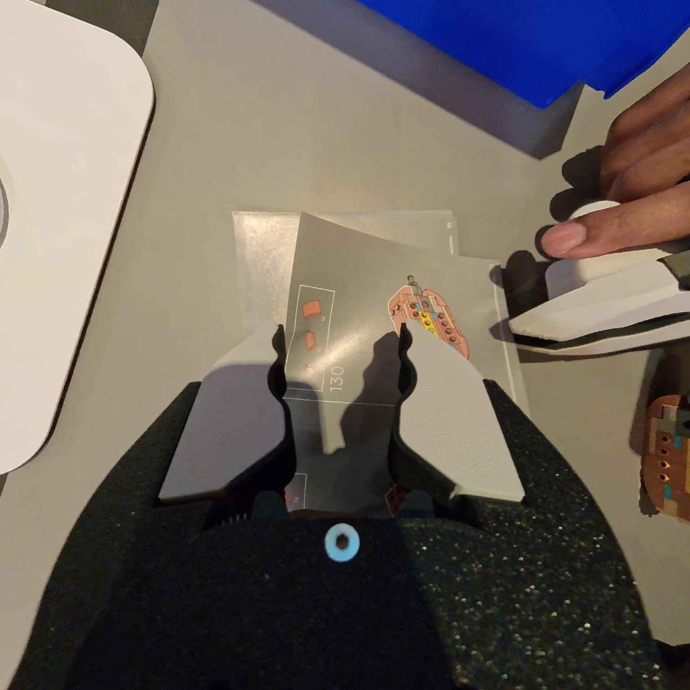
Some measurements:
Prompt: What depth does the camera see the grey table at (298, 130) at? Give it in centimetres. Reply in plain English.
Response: About 16.3 centimeters.

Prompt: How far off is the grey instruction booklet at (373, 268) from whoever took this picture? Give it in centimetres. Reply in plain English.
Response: It's 16.6 centimeters away.

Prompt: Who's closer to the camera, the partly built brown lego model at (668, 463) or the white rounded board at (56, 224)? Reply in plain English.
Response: The white rounded board is closer.

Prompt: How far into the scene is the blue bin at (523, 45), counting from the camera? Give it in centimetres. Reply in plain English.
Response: Somewhere near 15.8 centimeters.

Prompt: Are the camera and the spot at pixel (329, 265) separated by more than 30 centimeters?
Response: Nope.

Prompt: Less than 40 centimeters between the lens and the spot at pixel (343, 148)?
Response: Yep.

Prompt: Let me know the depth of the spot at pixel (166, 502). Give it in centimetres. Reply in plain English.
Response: Its depth is about 6.0 centimeters.

